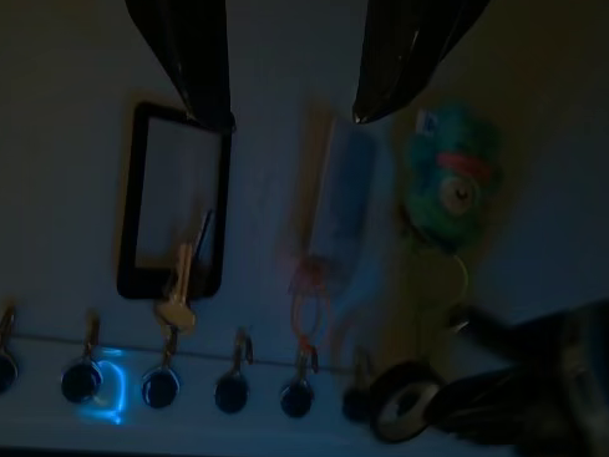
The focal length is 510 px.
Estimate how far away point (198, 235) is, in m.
0.299
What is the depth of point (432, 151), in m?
0.348
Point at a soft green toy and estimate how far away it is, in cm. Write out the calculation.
Position in the image: (453, 151)
Endpoints: (449, 252), (459, 105)
Size in the image = √((459 - 449)² + (252 - 105)²) = 147 px
Actual size ≈ 10.5 cm
Depth = focal length × actual size / size in the image = 510 × 10.5 / 147 = 36.4 cm
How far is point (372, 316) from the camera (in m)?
0.340
